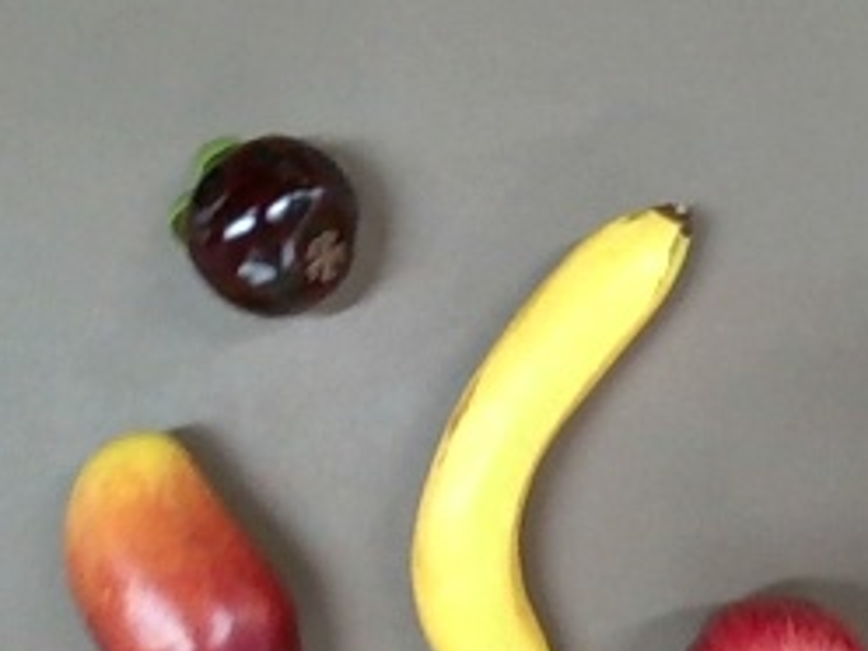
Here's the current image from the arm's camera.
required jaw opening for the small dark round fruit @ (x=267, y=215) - 56 mm
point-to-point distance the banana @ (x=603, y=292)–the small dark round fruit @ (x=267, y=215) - 113 mm
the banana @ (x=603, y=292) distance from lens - 454 mm
